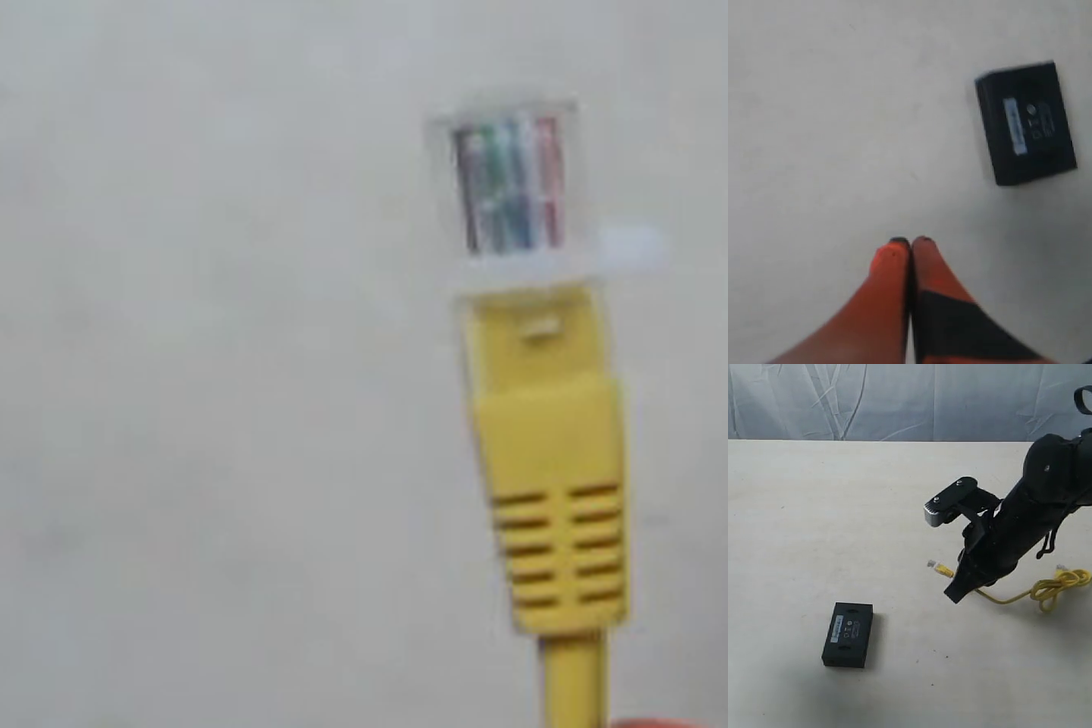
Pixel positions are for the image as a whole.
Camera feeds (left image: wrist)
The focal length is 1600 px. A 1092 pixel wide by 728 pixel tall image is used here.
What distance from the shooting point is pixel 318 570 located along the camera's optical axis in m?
0.177

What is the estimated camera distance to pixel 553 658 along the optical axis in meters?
0.114

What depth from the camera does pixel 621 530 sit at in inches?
4.40

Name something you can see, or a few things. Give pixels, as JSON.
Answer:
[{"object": "yellow ethernet cable", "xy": [553, 491]}]

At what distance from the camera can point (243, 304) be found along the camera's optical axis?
18.0cm

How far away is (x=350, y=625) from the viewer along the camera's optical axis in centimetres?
17.6

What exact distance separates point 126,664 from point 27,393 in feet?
0.104

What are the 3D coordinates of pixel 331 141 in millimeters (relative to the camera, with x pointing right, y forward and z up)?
(-3, 179, 24)

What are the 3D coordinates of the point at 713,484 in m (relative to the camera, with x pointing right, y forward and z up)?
(0.037, 0.170, -0.013)

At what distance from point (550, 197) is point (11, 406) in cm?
9.2

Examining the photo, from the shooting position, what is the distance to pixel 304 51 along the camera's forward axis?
0.590ft

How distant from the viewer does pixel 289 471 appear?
0.178 meters

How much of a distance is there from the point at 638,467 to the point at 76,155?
7.1 centimetres

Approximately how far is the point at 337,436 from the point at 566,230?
7.2 cm

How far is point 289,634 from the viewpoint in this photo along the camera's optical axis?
0.177 meters
